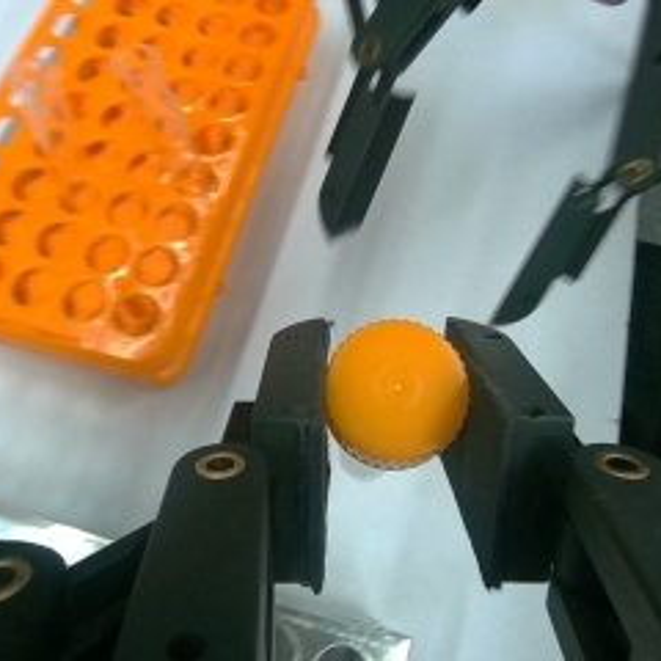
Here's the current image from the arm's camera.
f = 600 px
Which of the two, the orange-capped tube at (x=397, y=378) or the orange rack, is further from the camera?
The orange rack.

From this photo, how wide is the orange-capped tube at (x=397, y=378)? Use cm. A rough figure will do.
2 cm.

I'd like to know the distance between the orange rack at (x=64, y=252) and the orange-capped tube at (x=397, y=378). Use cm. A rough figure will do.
21 cm.

